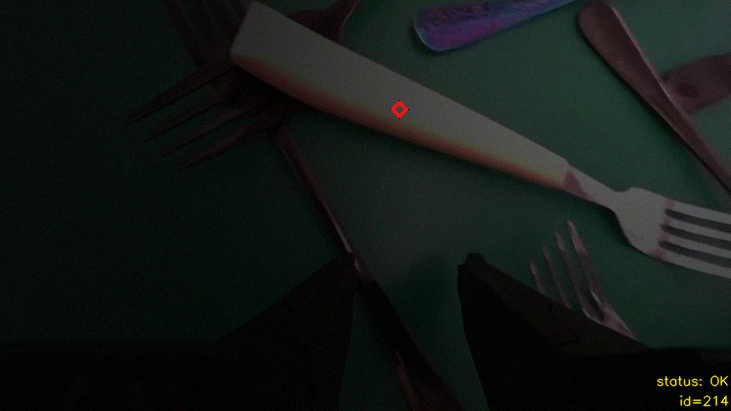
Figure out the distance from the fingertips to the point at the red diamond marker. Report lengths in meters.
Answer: 0.047 metres
